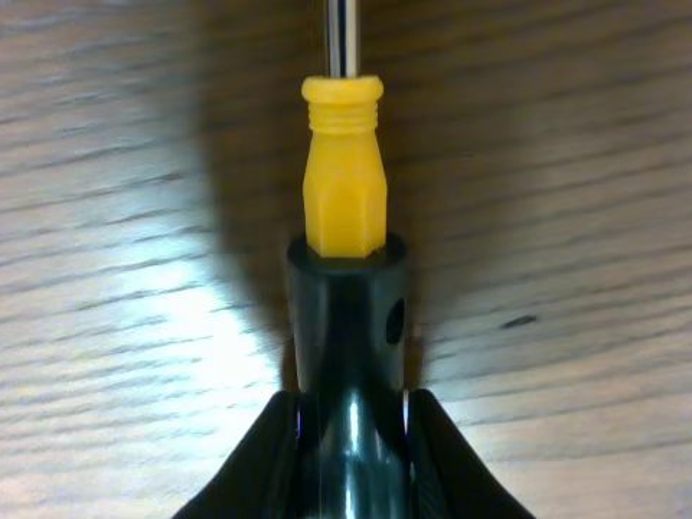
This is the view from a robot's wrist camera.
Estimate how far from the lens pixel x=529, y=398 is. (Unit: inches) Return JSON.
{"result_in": 4.0}
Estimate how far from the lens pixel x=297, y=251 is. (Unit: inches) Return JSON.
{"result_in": 2.9}
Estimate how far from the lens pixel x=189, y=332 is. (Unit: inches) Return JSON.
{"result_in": 3.6}
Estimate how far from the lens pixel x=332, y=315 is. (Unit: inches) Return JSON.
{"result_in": 2.7}
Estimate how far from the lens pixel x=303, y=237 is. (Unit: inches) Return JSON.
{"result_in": 3.1}
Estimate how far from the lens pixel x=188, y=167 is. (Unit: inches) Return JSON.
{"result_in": 3.0}
